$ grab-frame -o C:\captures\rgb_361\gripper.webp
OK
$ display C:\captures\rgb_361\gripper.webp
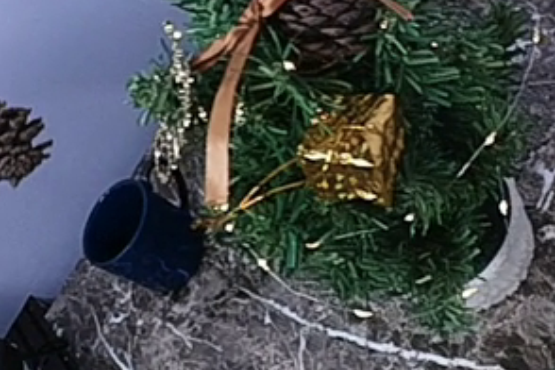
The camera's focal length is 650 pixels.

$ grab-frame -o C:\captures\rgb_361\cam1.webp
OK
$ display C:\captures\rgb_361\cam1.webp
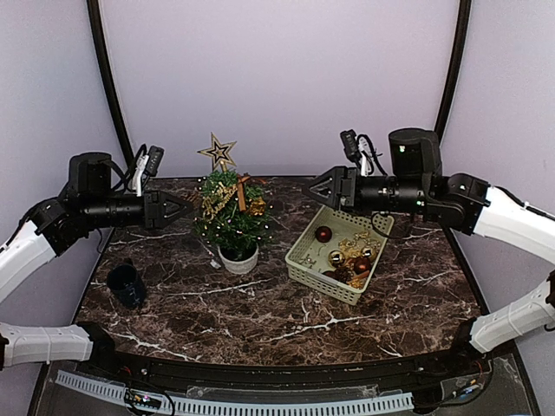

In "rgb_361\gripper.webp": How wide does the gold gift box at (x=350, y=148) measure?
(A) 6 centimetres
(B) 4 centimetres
B
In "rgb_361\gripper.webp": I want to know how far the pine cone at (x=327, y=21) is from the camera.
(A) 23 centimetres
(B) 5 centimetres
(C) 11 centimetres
A
